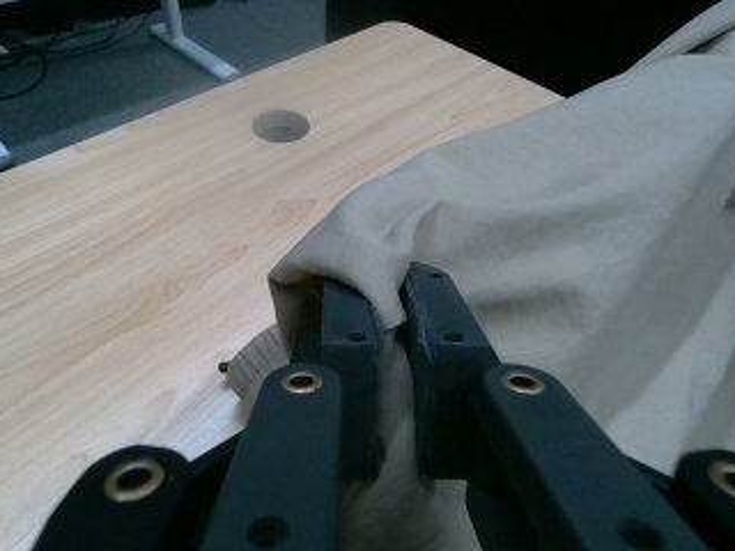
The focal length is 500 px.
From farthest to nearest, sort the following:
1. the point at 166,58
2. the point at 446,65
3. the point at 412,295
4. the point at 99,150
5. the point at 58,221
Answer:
the point at 166,58 > the point at 446,65 > the point at 99,150 > the point at 58,221 > the point at 412,295

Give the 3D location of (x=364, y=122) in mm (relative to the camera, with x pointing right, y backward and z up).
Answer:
(-4, -444, 136)

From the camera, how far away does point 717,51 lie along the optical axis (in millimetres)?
184

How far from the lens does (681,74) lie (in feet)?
0.56

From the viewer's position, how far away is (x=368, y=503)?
82mm

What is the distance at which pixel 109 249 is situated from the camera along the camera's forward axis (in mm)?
319

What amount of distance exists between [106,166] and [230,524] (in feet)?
1.28

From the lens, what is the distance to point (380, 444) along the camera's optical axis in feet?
0.27

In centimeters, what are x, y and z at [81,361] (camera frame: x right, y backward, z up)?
(-15.9, -26.5, -4.8)

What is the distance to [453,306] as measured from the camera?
0.09m

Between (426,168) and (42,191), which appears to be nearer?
(426,168)

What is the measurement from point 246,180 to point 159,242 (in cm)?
8.5

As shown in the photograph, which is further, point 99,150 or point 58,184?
point 99,150

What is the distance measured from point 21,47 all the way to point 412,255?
2160 mm

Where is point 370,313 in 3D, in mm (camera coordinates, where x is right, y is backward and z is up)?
(0, -89, -7)

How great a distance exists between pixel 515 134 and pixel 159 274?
0.25 metres

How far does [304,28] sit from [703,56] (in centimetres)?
208.7

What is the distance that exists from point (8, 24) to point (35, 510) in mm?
2136

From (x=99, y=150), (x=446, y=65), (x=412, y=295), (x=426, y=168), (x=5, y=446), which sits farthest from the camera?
(x=446, y=65)

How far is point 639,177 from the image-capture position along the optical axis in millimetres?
123

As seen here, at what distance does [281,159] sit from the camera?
39.8cm

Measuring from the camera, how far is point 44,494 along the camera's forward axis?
8.67 inches

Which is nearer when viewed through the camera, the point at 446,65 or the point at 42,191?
the point at 42,191
